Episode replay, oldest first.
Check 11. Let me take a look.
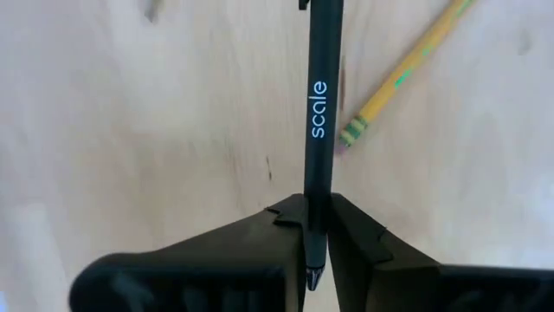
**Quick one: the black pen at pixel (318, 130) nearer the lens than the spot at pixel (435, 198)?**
Yes.

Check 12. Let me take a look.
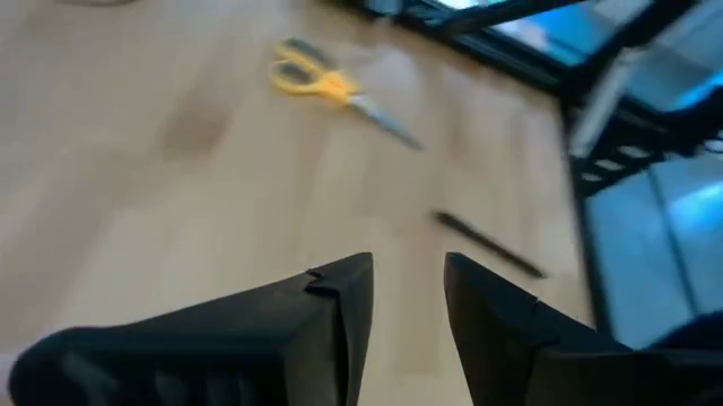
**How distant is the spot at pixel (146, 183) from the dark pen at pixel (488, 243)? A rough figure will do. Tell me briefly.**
My estimate is 13 in.

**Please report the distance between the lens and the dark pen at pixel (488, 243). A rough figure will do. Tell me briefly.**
Approximately 15 in.

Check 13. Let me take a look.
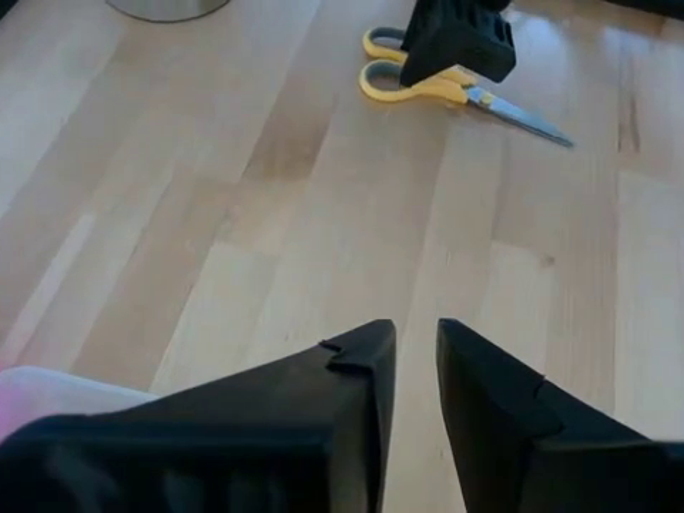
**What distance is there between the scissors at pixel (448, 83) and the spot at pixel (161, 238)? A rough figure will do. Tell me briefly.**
Best guess: 10 in.

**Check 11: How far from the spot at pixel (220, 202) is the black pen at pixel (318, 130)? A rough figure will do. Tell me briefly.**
Around 3 in, point to point.

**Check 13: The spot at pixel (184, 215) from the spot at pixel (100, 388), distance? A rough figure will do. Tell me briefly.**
About 5 in, straight-line.

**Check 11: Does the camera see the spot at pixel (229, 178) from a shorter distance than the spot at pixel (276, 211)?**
No.

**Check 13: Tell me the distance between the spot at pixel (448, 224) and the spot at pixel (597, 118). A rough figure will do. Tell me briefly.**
roughly 7 in

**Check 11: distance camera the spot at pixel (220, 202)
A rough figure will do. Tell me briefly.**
5 in.

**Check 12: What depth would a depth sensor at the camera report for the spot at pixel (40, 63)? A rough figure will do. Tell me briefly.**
Roughly 12 in.

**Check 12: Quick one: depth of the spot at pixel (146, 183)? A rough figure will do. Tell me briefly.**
Roughly 11 in.

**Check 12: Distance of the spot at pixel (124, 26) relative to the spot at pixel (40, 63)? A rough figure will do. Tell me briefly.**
It comes to 3 in.

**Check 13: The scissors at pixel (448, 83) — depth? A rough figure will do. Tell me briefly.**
15 in from the camera.

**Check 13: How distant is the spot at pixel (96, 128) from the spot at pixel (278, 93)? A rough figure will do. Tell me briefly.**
6 in or so.

